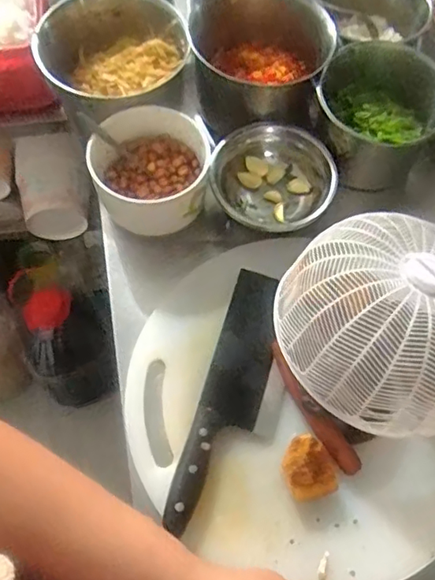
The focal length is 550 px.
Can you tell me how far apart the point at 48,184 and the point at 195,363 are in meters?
0.571

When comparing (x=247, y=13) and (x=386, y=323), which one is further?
(x=247, y=13)

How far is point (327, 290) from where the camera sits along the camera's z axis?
1.708 feet

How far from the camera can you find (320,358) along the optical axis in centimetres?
52.4

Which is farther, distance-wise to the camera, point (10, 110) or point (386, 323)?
point (10, 110)

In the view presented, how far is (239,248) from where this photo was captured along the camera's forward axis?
671 millimetres

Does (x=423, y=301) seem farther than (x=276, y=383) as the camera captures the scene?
No

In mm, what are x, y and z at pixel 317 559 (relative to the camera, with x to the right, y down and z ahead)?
(95, 259, 513)

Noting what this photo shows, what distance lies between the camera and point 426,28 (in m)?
0.741

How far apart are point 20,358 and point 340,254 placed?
0.944m

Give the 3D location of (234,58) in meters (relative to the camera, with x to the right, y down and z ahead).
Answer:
(0.024, -0.317, 0.778)

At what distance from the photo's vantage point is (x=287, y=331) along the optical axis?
56.2 cm

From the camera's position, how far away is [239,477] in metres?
0.547

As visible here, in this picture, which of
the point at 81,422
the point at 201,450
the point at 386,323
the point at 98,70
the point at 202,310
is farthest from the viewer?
the point at 81,422

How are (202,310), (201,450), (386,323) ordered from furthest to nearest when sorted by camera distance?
(202,310) > (201,450) > (386,323)

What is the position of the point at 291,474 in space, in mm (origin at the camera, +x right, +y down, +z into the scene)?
(71, 179, 523)

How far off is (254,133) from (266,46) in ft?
0.514

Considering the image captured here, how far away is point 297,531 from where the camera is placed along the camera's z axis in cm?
52.8

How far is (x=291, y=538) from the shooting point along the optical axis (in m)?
0.524

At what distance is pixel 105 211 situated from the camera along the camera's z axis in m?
0.700

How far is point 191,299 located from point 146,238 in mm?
102

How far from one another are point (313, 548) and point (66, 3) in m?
0.709

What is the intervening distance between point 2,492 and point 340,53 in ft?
2.028
